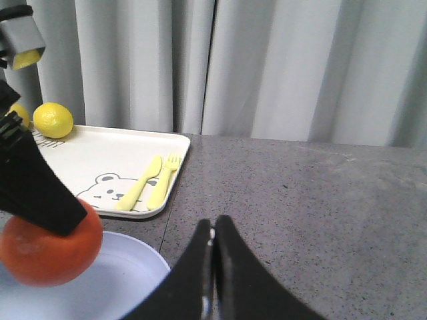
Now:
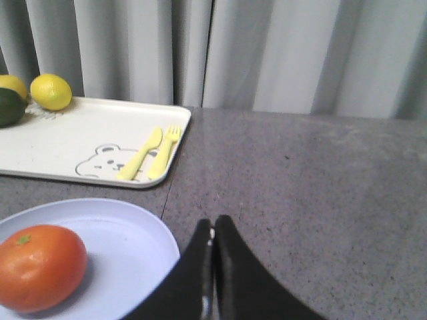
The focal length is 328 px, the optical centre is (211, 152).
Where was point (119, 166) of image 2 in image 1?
[118, 196]
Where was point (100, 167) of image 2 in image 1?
[99, 197]
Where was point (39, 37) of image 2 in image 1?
[42, 67]
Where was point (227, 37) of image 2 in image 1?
[225, 67]
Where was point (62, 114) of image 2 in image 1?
[63, 142]
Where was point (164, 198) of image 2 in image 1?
[163, 229]
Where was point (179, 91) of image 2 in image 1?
[178, 118]
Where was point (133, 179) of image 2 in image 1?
[132, 209]
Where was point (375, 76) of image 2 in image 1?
[370, 105]
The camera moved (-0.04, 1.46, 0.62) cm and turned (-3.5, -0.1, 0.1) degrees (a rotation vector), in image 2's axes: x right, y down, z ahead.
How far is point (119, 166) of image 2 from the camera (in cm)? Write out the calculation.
In image 1: (118, 196)
Lens distortion: small
Corrected for the turn = (118, 196) rotated by (3.5, 0.1, -0.1) degrees = (119, 176)
Shift in y = 176 - 166 = 10 px
Pixels from centre = 176 - 152 = 24 px
Depth = (focal length * move down - pixels from centre * move ahead) / shift = (328 * 1.46 - 24 * 0.62) / 10 = (478.88 - 14.88) / 10 = 464 / 10 = 46.4 cm
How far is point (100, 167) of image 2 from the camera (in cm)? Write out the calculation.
In image 1: (99, 197)
Lens distortion: small
Corrected for the turn = (99, 197) rotated by (3.5, 0.1, -0.1) degrees = (100, 177)
Shift in y = 177 - 167 = 10 px
Pixels from centre = 177 - 152 = 25 px
Depth = (focal length * move down - pixels from centre * move ahead) / shift = (328 * 1.46 - 25 * 0.62) / 10 = (478.88 - 15.5) / 10 = 463.38 / 10 = 46.3 cm
